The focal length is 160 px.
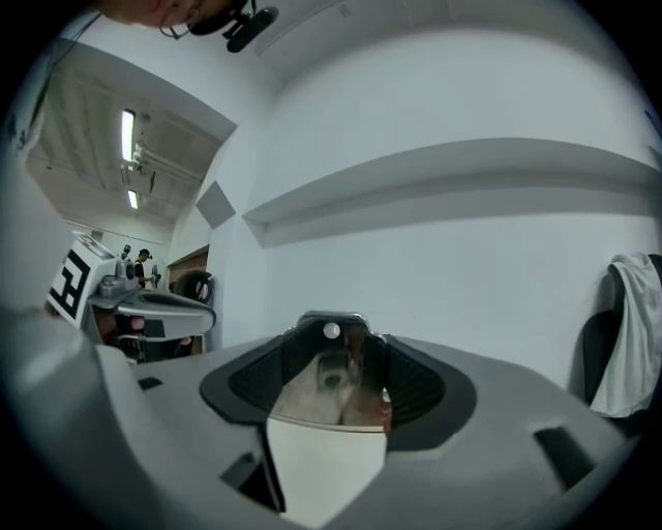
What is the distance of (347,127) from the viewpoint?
0.445m

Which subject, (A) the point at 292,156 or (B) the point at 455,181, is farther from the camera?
(A) the point at 292,156

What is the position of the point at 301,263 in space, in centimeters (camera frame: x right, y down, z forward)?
(-13.1, 0.5, 64.9)

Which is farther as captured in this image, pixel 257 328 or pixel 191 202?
pixel 191 202

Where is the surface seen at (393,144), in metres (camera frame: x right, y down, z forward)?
(0.164, -0.317, 0.346)

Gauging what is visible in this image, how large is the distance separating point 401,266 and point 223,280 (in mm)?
737

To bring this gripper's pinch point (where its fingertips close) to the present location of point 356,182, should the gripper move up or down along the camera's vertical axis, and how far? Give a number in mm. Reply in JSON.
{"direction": "up", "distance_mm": 315}

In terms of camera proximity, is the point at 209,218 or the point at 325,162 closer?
the point at 325,162

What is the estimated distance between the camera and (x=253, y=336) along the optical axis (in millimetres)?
707

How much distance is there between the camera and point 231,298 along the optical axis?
0.640 meters

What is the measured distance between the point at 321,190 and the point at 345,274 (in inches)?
12.25

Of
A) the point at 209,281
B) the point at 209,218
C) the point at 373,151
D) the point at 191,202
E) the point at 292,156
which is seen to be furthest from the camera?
the point at 191,202

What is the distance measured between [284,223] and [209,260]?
54.1cm

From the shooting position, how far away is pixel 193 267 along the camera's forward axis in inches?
63.03

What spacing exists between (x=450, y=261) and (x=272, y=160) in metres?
0.834

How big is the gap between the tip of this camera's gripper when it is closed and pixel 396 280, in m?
0.394

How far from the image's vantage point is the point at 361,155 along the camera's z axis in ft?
1.291

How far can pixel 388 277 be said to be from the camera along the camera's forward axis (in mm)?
459

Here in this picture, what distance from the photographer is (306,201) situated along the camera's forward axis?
59.8cm

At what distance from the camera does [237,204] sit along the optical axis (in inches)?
27.28

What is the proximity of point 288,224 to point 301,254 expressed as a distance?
0.625 ft

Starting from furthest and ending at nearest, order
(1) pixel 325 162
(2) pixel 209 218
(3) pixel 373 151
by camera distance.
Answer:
(2) pixel 209 218 → (1) pixel 325 162 → (3) pixel 373 151

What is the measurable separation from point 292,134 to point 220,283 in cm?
79.9

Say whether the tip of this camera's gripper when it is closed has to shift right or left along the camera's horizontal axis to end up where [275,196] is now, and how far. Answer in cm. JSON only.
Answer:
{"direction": "left", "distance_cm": 21.8}

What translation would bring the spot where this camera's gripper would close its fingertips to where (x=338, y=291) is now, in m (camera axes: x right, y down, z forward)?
(0.029, 0.049, 0.433)

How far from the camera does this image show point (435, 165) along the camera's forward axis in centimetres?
35.4

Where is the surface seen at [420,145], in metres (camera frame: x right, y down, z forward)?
(0.221, -0.294, 0.308)
